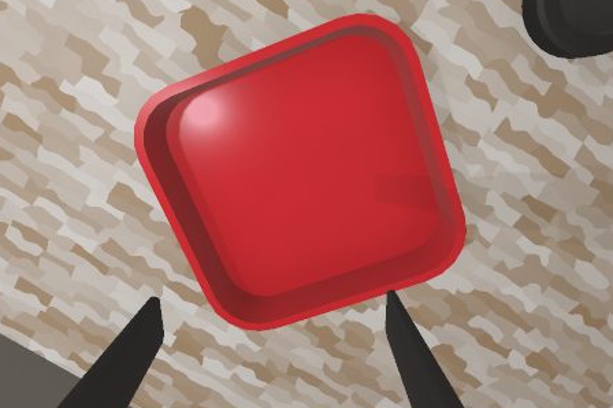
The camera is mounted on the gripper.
the spot at (x=557, y=403) vertical displacement from end effector boresight, wrist camera (cm) ... down: 24
gap fingertips the tray seen at (x=305, y=174) (cm) ... 17
the spot at (x=557, y=403) offset left or right of the jaws (cm) ... right: 27
the spot at (x=557, y=403) along-axis offset from the gripper tips (cm) ... 16
